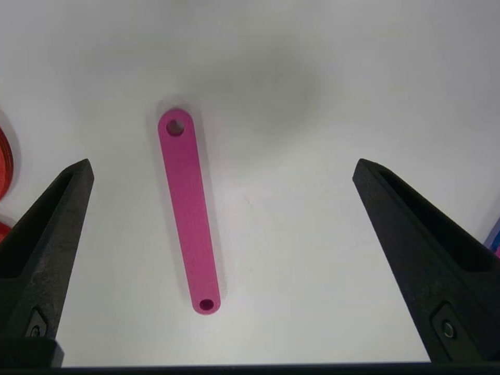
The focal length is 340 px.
Report the depth value at the white worktop. [millimeters] A rough figure will do.
202

Check whether the single pink strip measures more than 38mm from side to side. True or false?
False.

